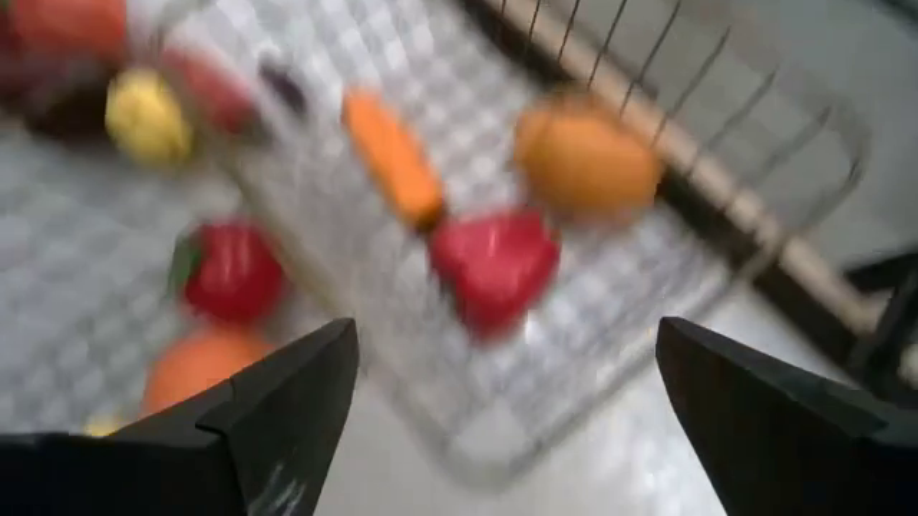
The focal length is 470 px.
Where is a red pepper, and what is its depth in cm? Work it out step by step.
Position in the image: (495, 251)
Edge pixels: (453, 289), (550, 234)
Size in the image = sqrt((550 - 453)^2 + (289 - 234)^2) = 112 px
True size ≈ 6.6 cm
Depth = focal length * true size / size in the image = 470 * 6.6 / 112 = 27.7 cm
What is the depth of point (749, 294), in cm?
30.6
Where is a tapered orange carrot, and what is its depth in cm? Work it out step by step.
Position in the image: (387, 144)
Edge pixels: (370, 170), (418, 140)
Size in the image = sqrt((418 - 370)^2 + (170 - 140)^2) = 57 px
True size ≈ 3.8 cm
Depth = focal length * true size / size in the image = 470 * 3.8 / 57 = 31.3 cm
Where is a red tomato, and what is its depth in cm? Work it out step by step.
Position in the image: (227, 273)
Edge pixels: (199, 226), (252, 322)
Size in the image = sqrt((252 - 199)^2 + (322 - 226)^2) = 110 px
True size ≈ 6.4 cm
Depth = focal length * true size / size in the image = 470 * 6.4 / 110 = 27.3 cm
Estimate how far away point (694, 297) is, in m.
0.309
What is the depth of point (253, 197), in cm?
35.1
